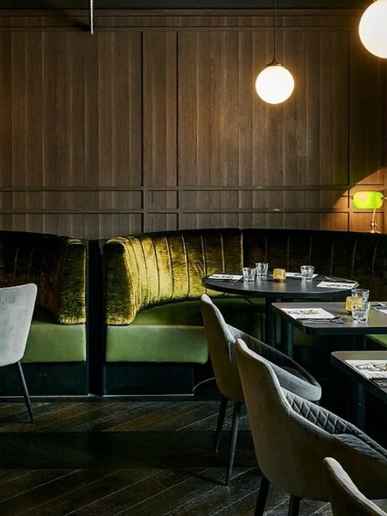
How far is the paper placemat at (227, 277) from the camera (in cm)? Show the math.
Edges: (208, 276), (242, 278)
Actual size ≈ 22.2 cm
Apparent size = √((242 − 208)² + (278 − 276)²) = 34 px
Focal length ≈ 790 px
Depth = focal length × actual size ÷ apparent size = 790 × 22.2 ÷ 34 = 515.8 cm
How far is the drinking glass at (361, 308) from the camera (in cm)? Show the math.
Edges: (359, 297), (359, 323)
Actual size ≈ 12.3 cm
Apparent size = 323 − 297 = 26 px
Depth = focal length × actual size ÷ apparent size = 790 × 12.3 ÷ 26 = 373.7 cm
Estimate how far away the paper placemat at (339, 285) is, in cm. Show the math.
Edges: (317, 284), (356, 286)
Actual size ≈ 23.5 cm
Apparent size = √((356 − 317)² + (286 − 284)²) = 39 px
Depth = focal length × actual size ÷ apparent size = 790 × 23.5 ÷ 39 = 476.0 cm
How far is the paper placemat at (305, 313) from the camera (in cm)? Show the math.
Edges: (281, 309), (335, 317)
Actual size ≈ 26.6 cm
Apparent size = √((335 − 281)² + (317 − 309)²) = 55 px
Depth = focal length × actual size ÷ apparent size = 790 × 26.6 ÷ 55 = 382.1 cm
